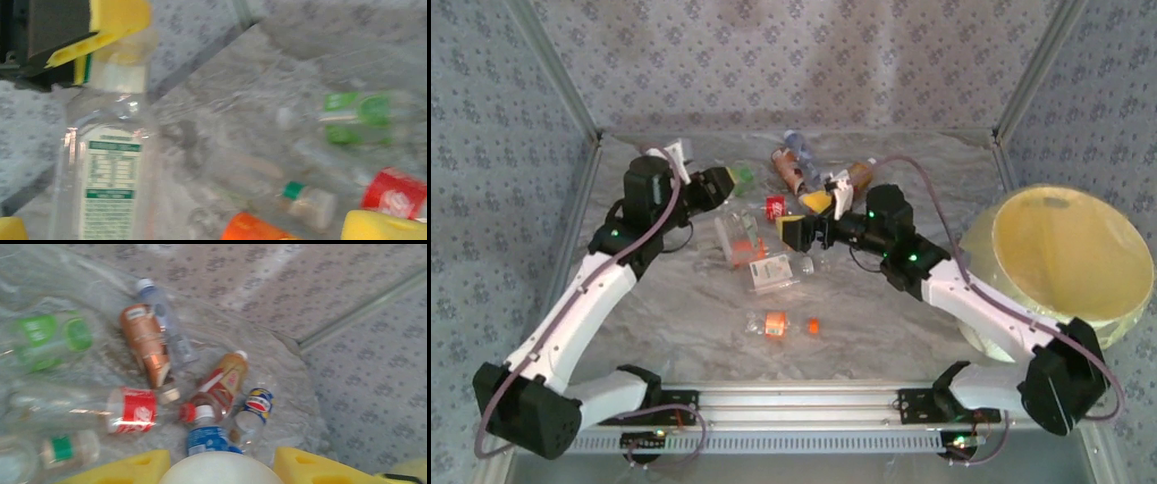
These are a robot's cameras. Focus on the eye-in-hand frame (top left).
Which direction and how far sideways to align the fingertips with the red-labelled bottle at pixel (403, 194)?
Options: left 0.20 m | right 0.20 m
right 0.20 m
How far to go forward till I'm level with the red-labelled bottle at pixel (403, 194)?
Options: 0.16 m | 0.31 m
0.16 m
